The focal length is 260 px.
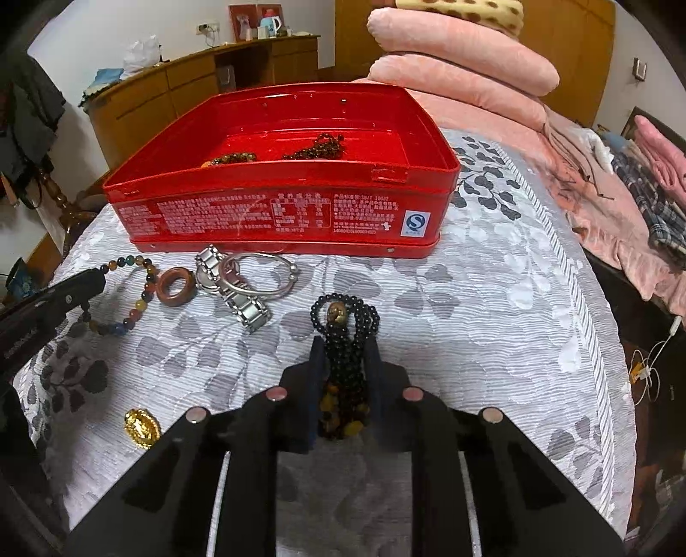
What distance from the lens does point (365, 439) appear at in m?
0.107

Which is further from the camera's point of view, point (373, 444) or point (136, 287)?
point (136, 287)

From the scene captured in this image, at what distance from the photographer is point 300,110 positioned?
28.4 centimetres

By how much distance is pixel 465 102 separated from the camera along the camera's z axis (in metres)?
0.650

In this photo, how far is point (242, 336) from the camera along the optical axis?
0.138 meters

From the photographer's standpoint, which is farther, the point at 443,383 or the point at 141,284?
the point at 141,284

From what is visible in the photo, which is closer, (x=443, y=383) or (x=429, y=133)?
(x=443, y=383)

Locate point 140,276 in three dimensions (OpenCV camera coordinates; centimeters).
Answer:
(-15.8, -0.4, 16.0)

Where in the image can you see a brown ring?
(176, 285)

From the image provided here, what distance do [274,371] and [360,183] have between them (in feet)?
0.347

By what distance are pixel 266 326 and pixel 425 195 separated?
0.372 feet

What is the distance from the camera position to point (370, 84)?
0.827ft

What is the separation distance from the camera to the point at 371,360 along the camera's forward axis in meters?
0.095

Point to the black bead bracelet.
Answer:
(345,333)

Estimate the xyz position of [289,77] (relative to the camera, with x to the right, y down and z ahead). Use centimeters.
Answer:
(-49.2, -181.7, 179.7)

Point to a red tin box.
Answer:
(283,214)

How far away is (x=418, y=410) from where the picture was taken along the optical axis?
66 millimetres

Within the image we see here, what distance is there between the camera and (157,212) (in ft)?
0.465

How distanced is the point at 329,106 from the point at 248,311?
0.915 ft

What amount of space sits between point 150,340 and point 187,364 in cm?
3.5
